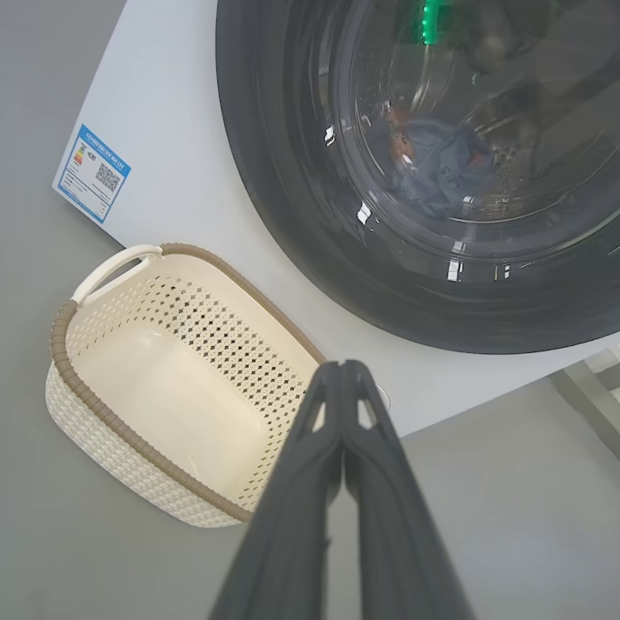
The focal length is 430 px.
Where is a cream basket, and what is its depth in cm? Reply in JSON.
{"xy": [185, 364], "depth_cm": 54.5}
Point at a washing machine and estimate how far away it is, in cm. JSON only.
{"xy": [572, 170], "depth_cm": 40.4}
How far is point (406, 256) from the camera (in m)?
0.434
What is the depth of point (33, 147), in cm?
55.1
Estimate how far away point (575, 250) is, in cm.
38.8
